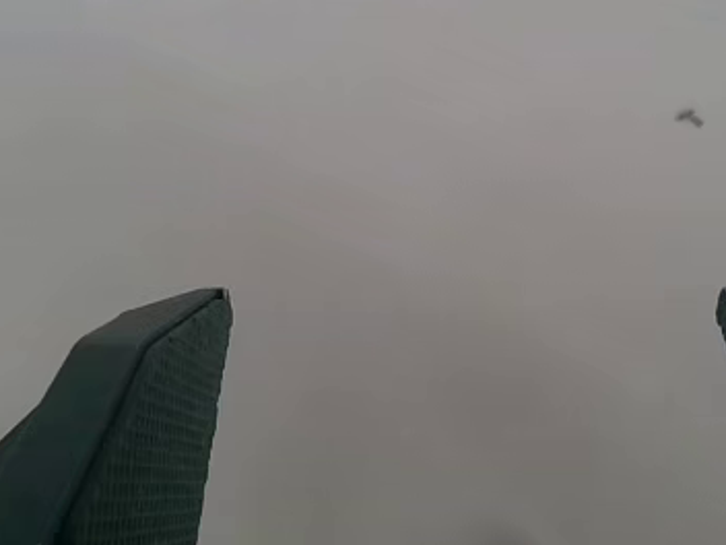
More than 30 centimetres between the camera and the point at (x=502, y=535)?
No.

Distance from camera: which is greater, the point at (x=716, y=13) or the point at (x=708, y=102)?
point at (x=716, y=13)

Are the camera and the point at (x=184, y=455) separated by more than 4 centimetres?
Yes.

